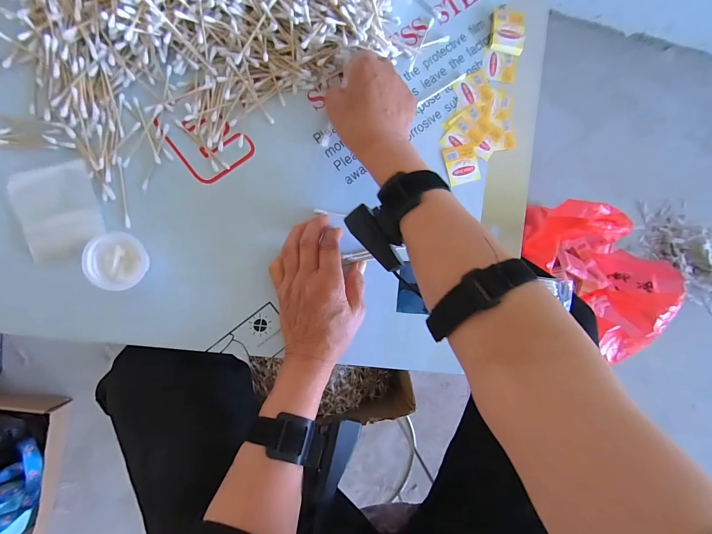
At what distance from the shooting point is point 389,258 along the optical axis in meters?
0.30

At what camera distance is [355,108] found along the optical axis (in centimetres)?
29.9

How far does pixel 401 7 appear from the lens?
14.55 inches

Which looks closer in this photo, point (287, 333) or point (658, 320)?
point (287, 333)

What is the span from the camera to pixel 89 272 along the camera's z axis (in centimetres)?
30.2

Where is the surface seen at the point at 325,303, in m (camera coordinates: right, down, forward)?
(-0.029, 0.035, 0.306)

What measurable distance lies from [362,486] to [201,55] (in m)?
0.92

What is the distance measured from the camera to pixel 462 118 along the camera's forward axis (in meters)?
0.38

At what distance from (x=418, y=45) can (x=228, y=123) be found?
234mm

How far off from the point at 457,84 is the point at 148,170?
0.36 meters

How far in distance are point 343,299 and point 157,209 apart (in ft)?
0.70

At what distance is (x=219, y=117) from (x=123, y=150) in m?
0.10

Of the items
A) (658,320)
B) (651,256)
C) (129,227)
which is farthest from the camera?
(651,256)

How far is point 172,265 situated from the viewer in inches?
13.91

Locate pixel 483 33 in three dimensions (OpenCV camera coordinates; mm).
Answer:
(154, -282, 390)

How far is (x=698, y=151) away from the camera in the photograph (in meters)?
0.94

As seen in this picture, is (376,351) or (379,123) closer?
(379,123)

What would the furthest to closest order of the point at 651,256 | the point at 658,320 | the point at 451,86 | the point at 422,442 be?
the point at 651,256 > the point at 422,442 > the point at 658,320 > the point at 451,86

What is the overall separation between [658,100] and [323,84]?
1.14m

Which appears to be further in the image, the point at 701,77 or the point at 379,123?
the point at 701,77

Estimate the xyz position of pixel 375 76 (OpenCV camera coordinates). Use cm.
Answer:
(1.8, -17.6, 30.0)

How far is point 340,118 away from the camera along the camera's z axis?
310mm

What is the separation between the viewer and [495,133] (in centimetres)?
39.0
